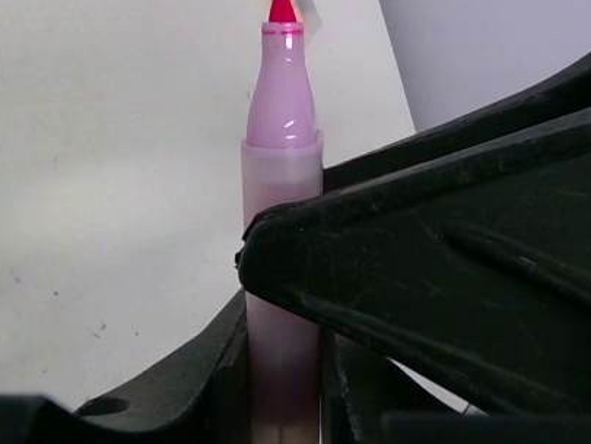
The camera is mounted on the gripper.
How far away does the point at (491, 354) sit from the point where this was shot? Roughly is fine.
9 centimetres

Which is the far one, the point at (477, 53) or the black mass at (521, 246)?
the point at (477, 53)

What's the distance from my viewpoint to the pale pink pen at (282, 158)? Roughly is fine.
10 centimetres

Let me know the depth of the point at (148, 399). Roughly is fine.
8 centimetres

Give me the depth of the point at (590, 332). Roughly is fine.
9 centimetres

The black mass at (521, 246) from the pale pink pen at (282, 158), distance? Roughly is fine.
4 centimetres

